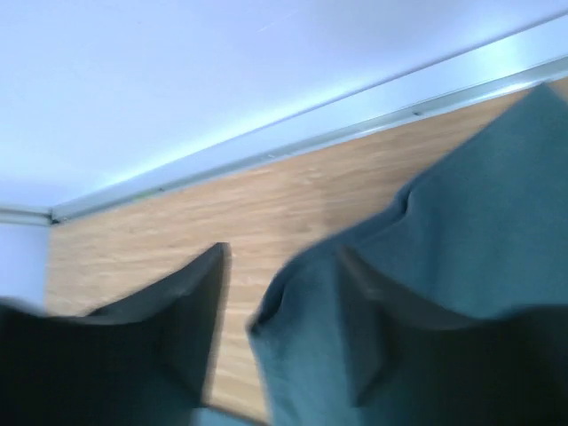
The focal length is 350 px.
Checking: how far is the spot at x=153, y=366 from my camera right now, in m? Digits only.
0.073
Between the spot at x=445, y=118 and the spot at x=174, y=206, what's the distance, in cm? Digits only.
24.8
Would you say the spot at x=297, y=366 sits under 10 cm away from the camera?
No
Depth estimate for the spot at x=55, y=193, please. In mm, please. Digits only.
496
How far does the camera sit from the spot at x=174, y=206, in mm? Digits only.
333
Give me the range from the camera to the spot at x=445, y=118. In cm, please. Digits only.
17.9
